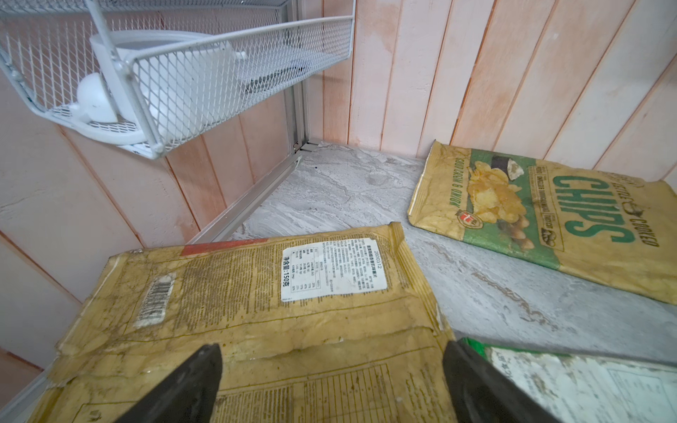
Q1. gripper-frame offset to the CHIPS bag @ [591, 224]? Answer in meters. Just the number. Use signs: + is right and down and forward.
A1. 0.286, 0.038, 0.167

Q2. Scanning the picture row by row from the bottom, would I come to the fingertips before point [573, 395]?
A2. no

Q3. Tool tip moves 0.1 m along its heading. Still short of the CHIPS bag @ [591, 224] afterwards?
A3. yes

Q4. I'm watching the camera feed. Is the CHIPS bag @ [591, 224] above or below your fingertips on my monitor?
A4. above

